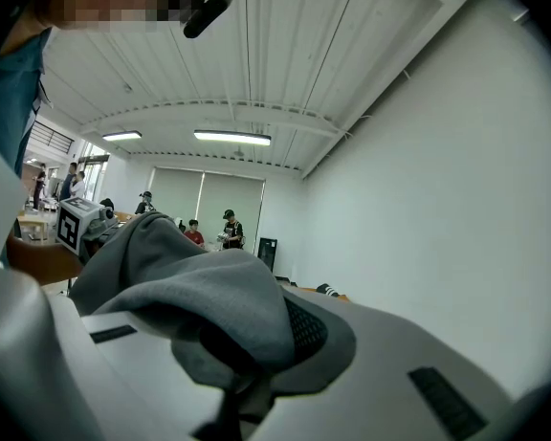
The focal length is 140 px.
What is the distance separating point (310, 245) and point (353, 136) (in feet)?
6.774

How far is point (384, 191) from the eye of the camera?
113.2cm

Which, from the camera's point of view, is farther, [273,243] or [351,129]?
[273,243]

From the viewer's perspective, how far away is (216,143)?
9.107 ft

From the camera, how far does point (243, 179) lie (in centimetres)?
377.7

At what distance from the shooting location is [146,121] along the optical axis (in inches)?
72.05

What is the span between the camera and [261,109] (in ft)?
5.482

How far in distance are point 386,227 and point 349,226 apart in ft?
1.939

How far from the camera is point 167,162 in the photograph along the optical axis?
3.414m

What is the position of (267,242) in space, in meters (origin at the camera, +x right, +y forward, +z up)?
(-0.178, 3.159, -0.487)

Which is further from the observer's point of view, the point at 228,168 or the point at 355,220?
the point at 228,168

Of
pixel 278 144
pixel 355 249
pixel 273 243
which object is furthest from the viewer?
pixel 273 243

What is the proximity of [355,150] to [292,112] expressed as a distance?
994mm

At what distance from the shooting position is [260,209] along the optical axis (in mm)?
3741

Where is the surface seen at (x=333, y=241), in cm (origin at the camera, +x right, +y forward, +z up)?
(83.4, 200.2, -30.5)

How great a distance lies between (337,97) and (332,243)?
191.4 cm

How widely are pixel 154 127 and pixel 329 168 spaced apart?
3551 mm

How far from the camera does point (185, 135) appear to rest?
2.424 meters

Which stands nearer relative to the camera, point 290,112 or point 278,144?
point 290,112

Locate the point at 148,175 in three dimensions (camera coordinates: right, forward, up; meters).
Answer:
(-3.782, 3.327, 1.337)

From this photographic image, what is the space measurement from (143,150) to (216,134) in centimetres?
335.3

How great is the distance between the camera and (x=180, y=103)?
1542 millimetres

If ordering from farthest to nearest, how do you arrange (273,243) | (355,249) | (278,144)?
(273,243) > (278,144) > (355,249)
